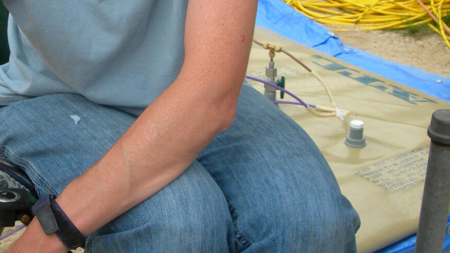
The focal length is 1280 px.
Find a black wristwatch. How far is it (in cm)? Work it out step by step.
Location: (57, 222)
Edges: (37, 201), (79, 246)
Size in pixels = sqrt((79 - 37)^2 + (246 - 201)^2) = 62 px
True size: about 7.2 cm
Depth = focal length * true size / size in pixels = 1280 * 7.2 / 62 = 148.6 cm
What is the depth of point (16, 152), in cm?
166.4
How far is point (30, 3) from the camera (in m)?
1.653
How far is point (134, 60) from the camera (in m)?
1.680
